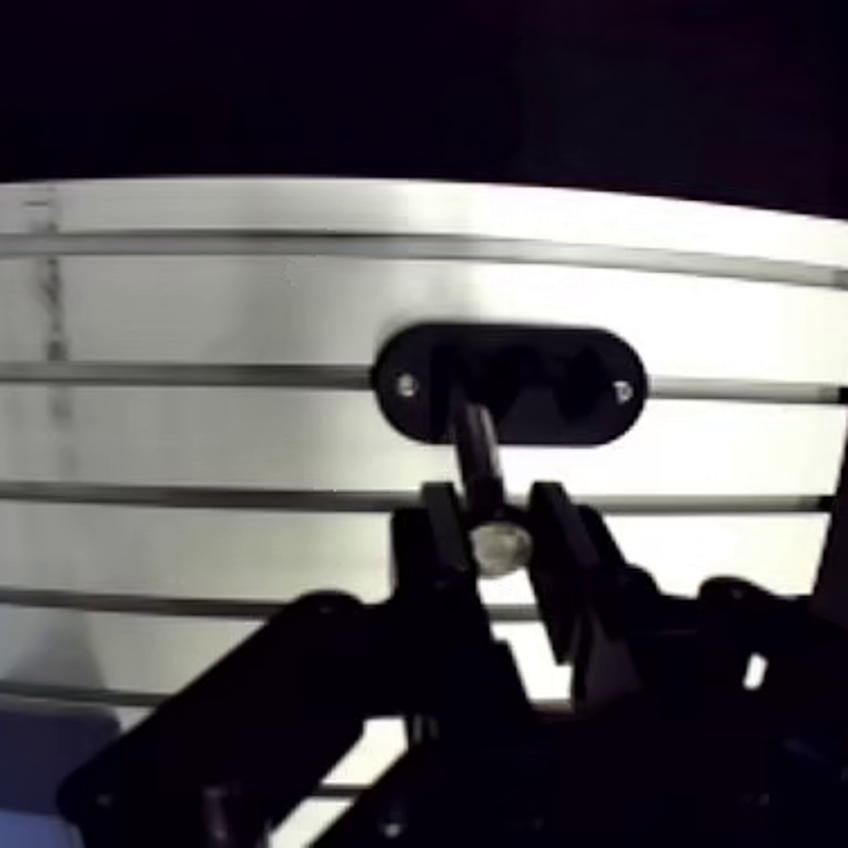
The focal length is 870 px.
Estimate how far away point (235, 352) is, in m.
0.322
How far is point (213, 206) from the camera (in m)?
0.306
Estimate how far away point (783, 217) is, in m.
0.306
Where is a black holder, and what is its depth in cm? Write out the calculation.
Position in the image: (585, 384)
Edge pixels: (370, 380), (648, 387)
Size in the image = sqrt((648 - 370)^2 + (387 - 380)^2) = 278 px
True size ≈ 10.5 cm
Distance from the camera = focal length * true size / size in the image = 870 * 10.5 / 278 = 32.9 cm
